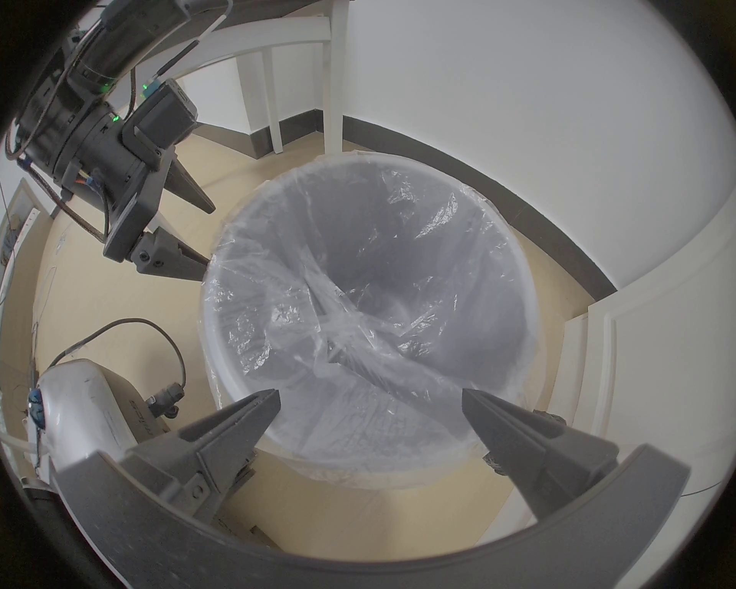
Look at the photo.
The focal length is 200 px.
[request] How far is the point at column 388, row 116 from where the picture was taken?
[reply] 485 millimetres
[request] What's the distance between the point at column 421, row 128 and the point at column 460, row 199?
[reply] 505 millimetres
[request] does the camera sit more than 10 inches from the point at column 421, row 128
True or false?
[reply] true
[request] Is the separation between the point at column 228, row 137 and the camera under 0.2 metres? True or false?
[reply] false
